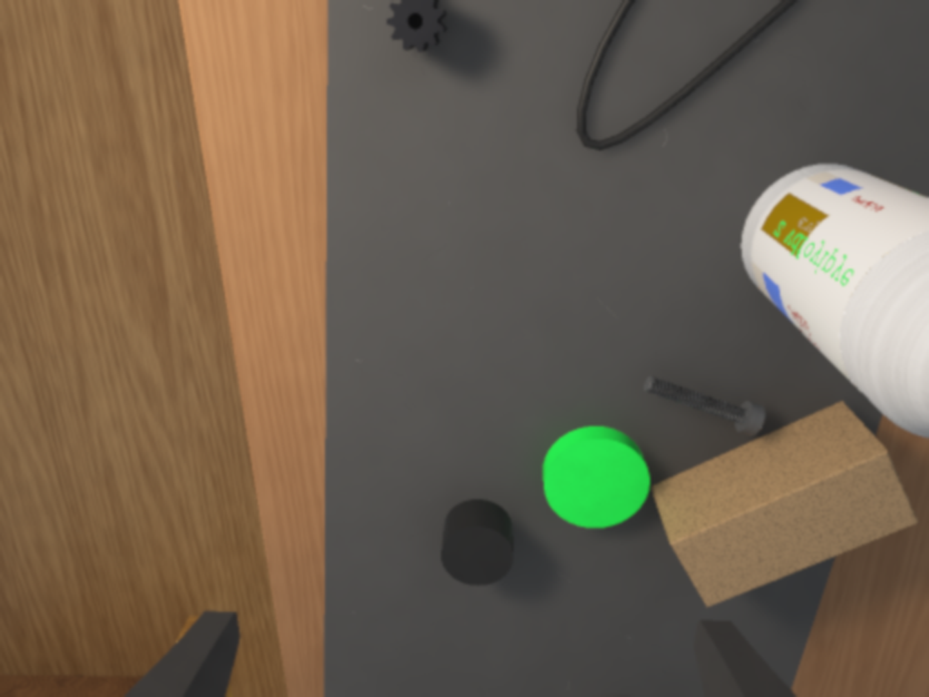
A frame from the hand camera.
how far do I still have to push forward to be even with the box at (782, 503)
0.169 m
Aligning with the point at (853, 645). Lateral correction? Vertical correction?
right by 0.214 m, then down by 0.217 m
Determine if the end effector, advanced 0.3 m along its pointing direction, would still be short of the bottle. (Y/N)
N
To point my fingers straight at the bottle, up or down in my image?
up
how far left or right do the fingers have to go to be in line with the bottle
right by 0.119 m
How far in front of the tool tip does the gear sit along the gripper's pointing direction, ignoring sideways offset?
0.202 m
